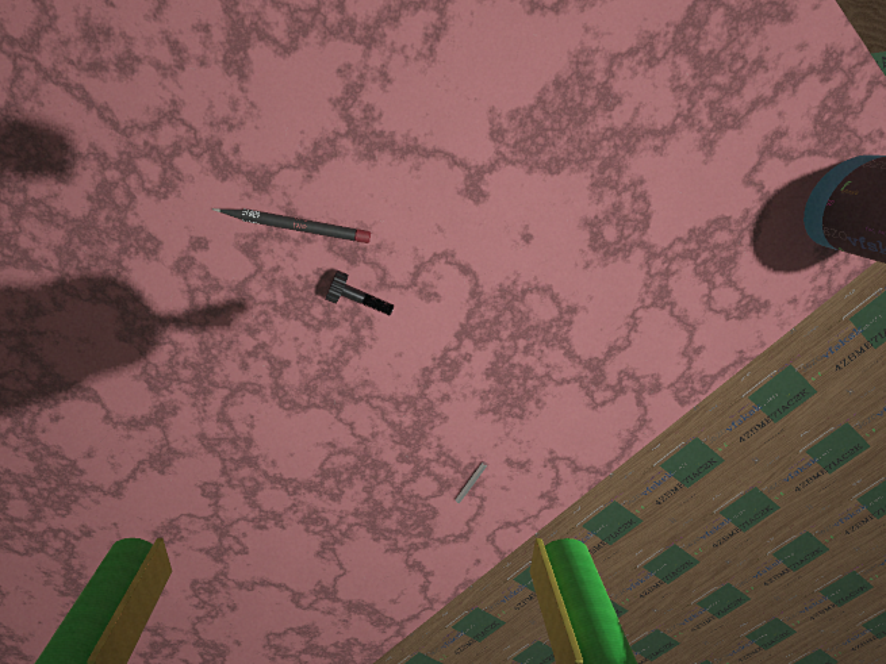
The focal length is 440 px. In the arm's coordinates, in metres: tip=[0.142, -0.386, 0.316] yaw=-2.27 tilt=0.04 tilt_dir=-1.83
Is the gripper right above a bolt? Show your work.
Bolt: at (355, 295)
Where the gripper would land: (372, 251)
Error right in the picture ≈ -0.012 m
Error up in the picture ≈ -0.029 m
Picture right, in the arm's axes = (cos(yaw), sin(yaw)) = (cos(-2.27), sin(-2.27)) = (-0.644, -0.765)
Picture up, in the arm's axes = (-sin(yaw), cos(yaw)) = (0.765, -0.644)
Move = error right × picture right + error up × picture up = -0.012 × (-0.644, -0.765) + (-0.029) × (0.765, -0.644) = (-0.014, 0.028) m
Target = tip + move = (0.142, -0.386) + (-0.014, 0.028) = (0.128, -0.358) m
Distance to move = √((-0.014)² + 0.028²) = 0.031 m
Lined up (within 0.02 m)? 0.031 ≥ 0.02, so no
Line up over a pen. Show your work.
Pen: at (298, 225)
Where the gripper would land: (372, 251)
Error right in the picture ≈ -0.051 m
Error up in the picture ≈ 0.022 m
Picture right, in the arm's axes = (cos(yaw), sin(yaw)) = (cos(-2.27), sin(-2.27)) = (-0.644, -0.765)
Picture up, in the arm's axes = (-sin(yaw), cos(yaw)) = (0.765, -0.644)
Move = error right × picture right + error up × picture up = -0.051 × (-0.644, -0.765) + 0.022 × (0.765, -0.644) = (0.050, 0.025) m
Target = tip + move = (0.142, -0.386) + (0.050, 0.025) = (0.192, -0.361) m
Distance to move = √(0.050² + 0.025²) = 0.056 m
Lined up before the move (within 0.02 m)? 0.056 ≥ 0.02, so no
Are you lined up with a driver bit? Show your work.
Driver bit: at (471, 482)
Where the gripper would land: (372, 251)
Error right in the picture ≈ 0.089 m
Error up in the picture ≈ -0.222 m
Picture right, in the arm's axes = (cos(yaw), sin(yaw)) = (cos(-2.27), sin(-2.27)) = (-0.644, -0.765)
Picture up, in the arm's axes = (-sin(yaw), cos(yaw)) = (0.765, -0.644)
Move = error right × picture right + error up × picture up = 0.089 × (-0.644, -0.765) + (-0.222) × (0.765, -0.644) = (-0.227, 0.075) m
Target = tip + move = (0.142, -0.386) + (-0.227, 0.075) = (-0.085, -0.311) m
Distance to move = √((-0.227)² + 0.075²) = 0.239 m
Lined up (within 0.02 m)? 0.239 ≥ 0.02, so no
